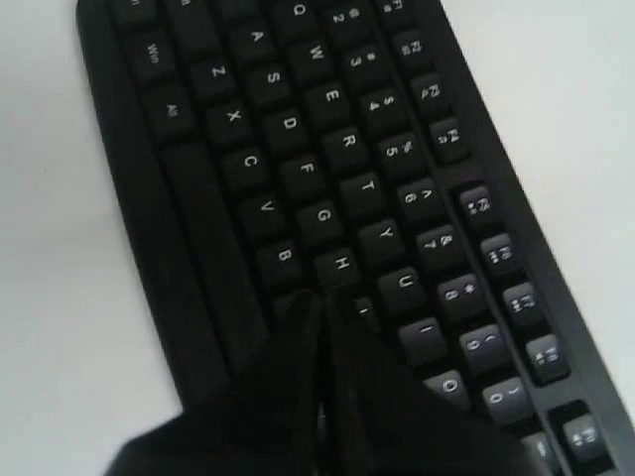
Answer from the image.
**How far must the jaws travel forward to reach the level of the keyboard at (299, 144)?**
Approximately 0.077m

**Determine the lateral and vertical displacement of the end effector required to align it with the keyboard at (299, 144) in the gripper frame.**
Left 0.007m, then up 0.036m

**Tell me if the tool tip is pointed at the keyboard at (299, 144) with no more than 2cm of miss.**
No

